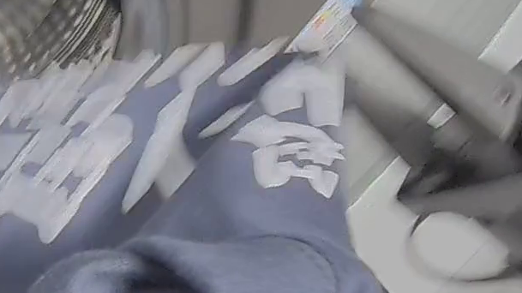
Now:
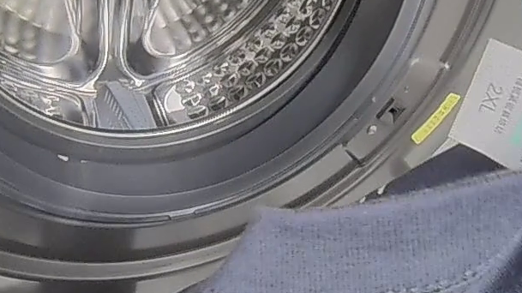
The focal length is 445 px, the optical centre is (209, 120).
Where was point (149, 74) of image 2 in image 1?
out of view
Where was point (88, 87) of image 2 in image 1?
out of view
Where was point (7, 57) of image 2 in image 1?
out of view
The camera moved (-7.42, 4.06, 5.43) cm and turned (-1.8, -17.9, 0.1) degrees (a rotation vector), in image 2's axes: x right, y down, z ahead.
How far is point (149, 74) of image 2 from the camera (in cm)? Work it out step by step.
In image 1: out of view, so can't triangulate
Depth by eye ≈ 59.1 cm
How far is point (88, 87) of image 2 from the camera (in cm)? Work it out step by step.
In image 1: out of view, so can't triangulate
Depth by eye ≈ 57.8 cm
